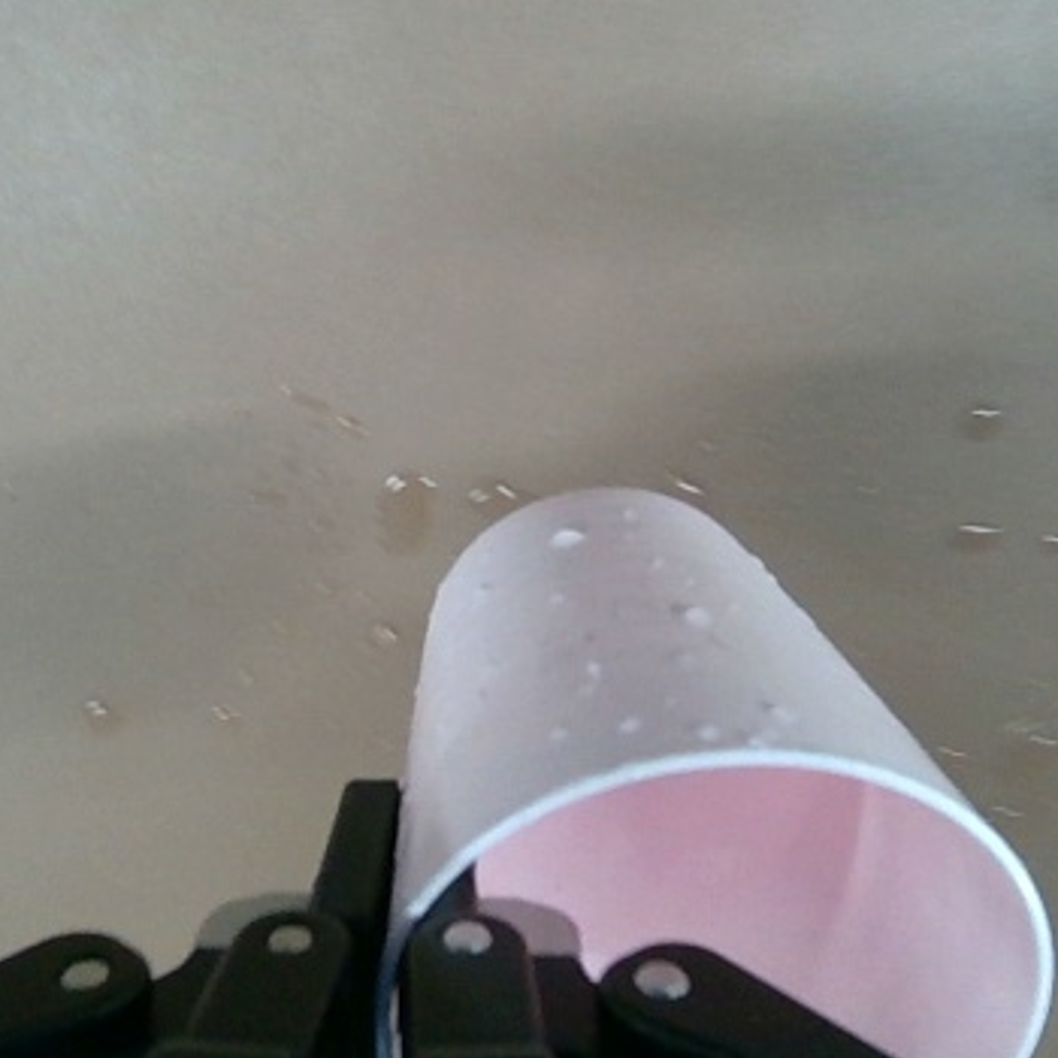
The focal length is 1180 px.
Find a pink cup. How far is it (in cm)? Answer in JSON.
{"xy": [648, 754], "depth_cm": 11.6}
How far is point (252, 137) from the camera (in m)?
0.319
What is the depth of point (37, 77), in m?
0.312
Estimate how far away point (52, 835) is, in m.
0.369
